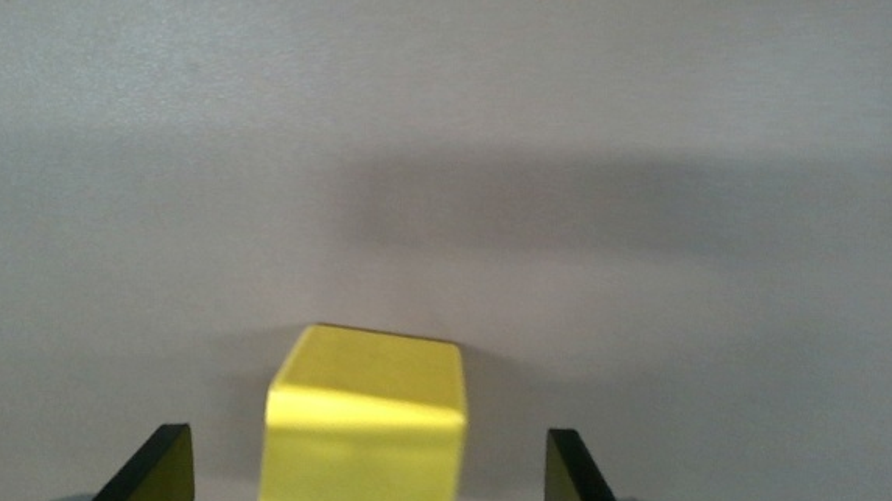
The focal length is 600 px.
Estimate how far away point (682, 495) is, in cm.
20.0
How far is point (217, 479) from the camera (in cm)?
20.3
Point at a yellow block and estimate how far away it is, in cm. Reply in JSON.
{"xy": [366, 476], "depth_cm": 15.0}
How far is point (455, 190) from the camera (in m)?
0.185
